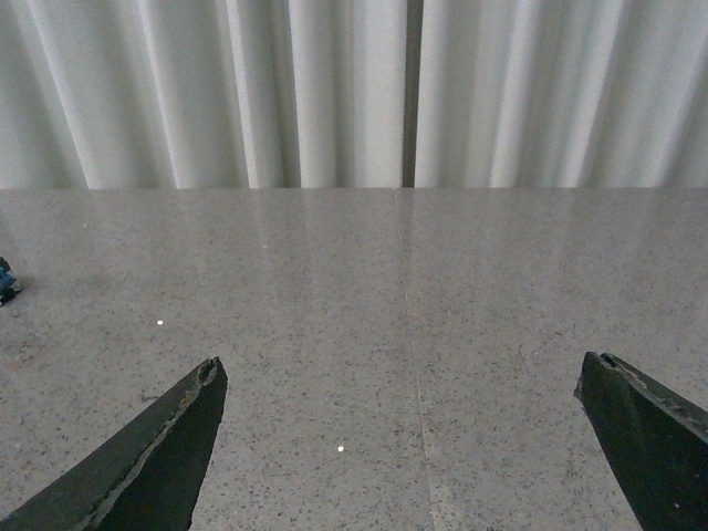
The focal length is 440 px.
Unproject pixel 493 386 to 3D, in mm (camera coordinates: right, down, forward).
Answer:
(99, 82, 312)

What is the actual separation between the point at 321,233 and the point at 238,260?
108 millimetres

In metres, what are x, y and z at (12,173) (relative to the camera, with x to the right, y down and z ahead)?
(-0.549, -0.157, 0.701)

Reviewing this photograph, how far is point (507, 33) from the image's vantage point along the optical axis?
0.580m

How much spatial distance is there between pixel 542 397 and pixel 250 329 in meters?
0.233

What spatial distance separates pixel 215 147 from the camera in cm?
69.7

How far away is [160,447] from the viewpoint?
0.072 metres

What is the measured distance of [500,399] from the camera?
0.302 metres

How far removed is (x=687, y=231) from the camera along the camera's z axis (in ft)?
1.749

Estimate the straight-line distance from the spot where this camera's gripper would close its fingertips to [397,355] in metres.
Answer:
0.247

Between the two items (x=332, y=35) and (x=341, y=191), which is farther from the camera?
(x=341, y=191)

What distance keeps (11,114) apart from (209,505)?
0.718m

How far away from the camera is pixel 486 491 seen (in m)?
0.244

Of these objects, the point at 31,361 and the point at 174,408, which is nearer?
the point at 174,408

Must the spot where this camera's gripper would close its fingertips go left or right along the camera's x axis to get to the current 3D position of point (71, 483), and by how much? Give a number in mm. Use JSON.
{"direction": "left", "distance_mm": 49}

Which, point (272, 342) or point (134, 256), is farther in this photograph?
point (134, 256)

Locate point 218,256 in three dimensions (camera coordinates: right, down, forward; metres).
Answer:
(-0.152, -0.016, 0.491)

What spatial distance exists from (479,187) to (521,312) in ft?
1.129

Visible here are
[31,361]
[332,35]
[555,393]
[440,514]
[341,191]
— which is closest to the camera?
[440,514]

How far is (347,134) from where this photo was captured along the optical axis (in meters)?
0.675

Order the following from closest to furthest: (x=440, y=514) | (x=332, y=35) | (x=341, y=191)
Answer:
(x=440, y=514) → (x=332, y=35) → (x=341, y=191)

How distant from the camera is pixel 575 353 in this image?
1.121 ft

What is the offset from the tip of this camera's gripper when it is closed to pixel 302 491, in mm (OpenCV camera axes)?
(-37, 101, 145)

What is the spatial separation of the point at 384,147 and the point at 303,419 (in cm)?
47.5

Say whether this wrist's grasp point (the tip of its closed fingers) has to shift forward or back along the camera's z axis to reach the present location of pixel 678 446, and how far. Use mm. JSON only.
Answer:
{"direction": "back", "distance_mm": 27}

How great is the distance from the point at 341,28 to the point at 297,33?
62mm

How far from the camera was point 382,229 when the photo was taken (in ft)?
1.799
